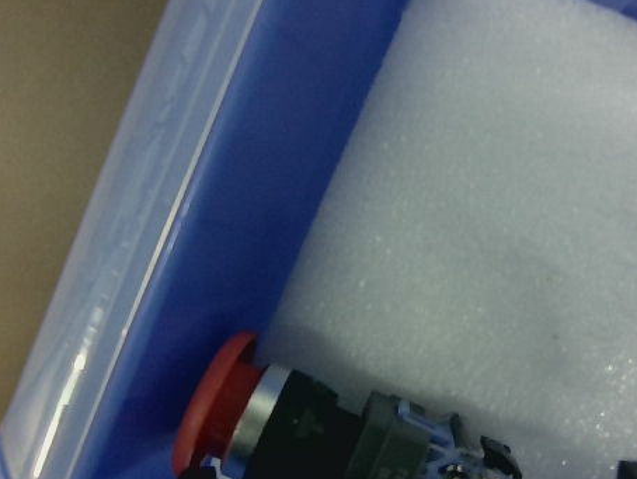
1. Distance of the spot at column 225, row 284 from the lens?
That's 0.159m.
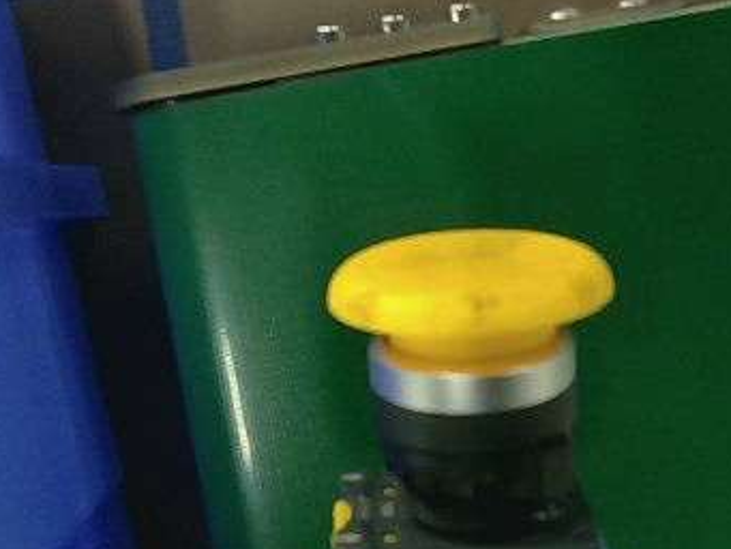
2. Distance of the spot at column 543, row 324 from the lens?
That's 0.145m.
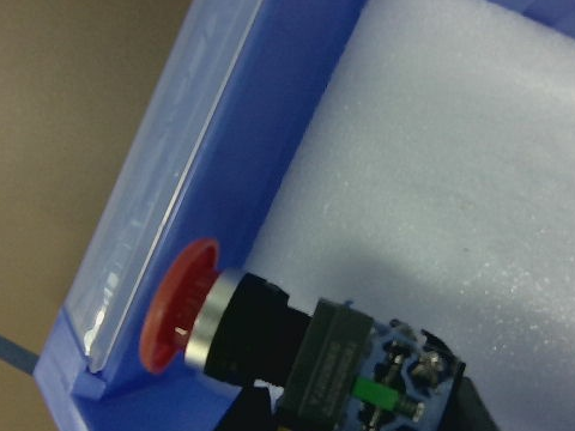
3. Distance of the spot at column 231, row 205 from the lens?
That's 0.191m.
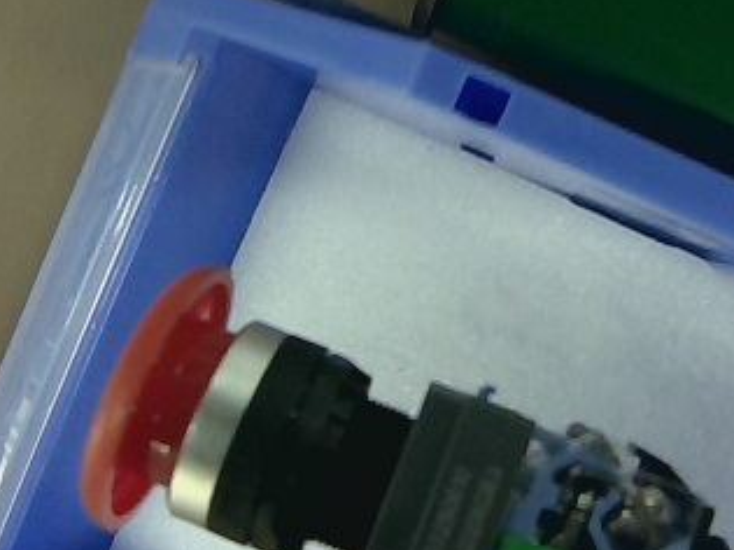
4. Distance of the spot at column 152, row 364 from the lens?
That's 0.152m.
